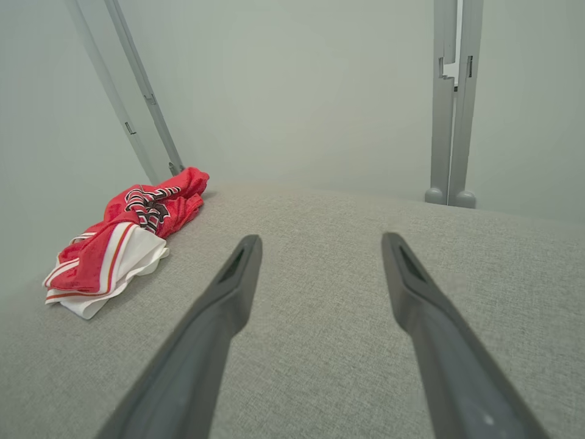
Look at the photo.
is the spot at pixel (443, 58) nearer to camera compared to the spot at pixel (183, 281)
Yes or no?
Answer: No
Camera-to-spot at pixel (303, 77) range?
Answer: 72.4 cm
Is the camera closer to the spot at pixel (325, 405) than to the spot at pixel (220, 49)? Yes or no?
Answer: Yes
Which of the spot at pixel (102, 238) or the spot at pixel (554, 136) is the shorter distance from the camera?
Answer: The spot at pixel (102, 238)
